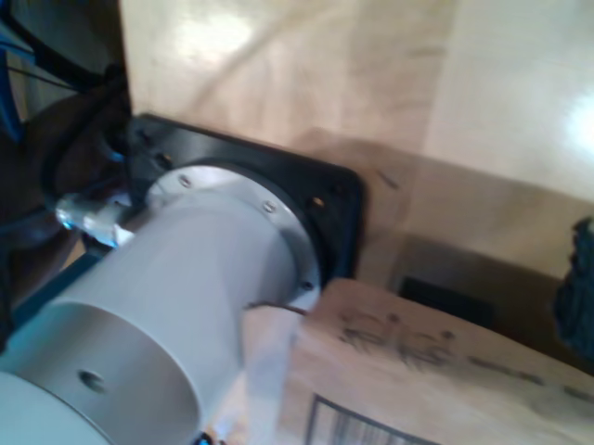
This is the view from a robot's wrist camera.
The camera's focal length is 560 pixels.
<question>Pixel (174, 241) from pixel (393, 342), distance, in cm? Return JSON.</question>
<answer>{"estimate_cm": 11.5}</answer>
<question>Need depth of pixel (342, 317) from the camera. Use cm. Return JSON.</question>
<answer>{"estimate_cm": 23.7}</answer>
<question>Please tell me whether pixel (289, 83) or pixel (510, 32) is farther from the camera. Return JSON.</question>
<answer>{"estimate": "pixel (289, 83)"}</answer>
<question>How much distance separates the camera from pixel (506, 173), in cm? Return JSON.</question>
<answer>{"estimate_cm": 26.3}</answer>
